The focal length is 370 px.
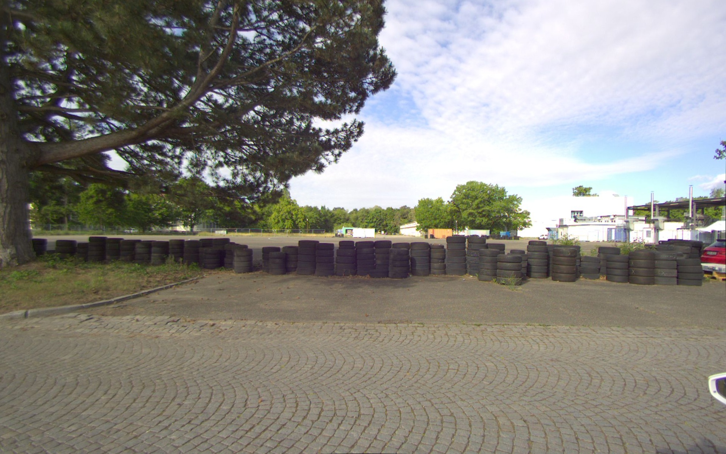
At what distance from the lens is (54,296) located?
6.92m

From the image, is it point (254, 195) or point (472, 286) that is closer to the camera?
point (472, 286)

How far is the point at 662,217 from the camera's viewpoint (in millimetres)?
65568

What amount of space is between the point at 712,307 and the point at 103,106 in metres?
12.0

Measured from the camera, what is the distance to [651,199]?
68048mm

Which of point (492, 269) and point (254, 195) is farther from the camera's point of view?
point (254, 195)

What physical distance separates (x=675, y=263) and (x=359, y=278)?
33.3 feet

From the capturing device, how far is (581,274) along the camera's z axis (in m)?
12.6

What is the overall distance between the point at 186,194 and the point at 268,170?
3.58 m

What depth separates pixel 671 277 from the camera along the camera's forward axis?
11.9 meters

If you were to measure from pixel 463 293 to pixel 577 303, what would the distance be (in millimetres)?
2279

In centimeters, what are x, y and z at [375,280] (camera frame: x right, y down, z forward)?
(27, 136, 1031)

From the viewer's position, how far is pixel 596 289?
30.8 ft

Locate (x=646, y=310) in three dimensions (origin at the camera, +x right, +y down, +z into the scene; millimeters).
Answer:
(5342, 1479, 7095)

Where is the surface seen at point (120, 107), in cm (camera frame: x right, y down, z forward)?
(-406, -194, 617)

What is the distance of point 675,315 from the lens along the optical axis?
6.68 m

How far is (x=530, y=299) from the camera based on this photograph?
7.83 metres

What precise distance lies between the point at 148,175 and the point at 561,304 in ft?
36.5

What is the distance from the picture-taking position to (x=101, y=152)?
13.7 metres

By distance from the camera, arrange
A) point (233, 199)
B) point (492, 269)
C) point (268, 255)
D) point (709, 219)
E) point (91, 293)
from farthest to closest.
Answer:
point (709, 219), point (233, 199), point (268, 255), point (492, 269), point (91, 293)

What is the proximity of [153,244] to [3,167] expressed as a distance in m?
6.33

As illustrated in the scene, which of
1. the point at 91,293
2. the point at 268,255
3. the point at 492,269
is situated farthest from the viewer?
the point at 268,255

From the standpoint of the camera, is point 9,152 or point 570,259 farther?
point 570,259
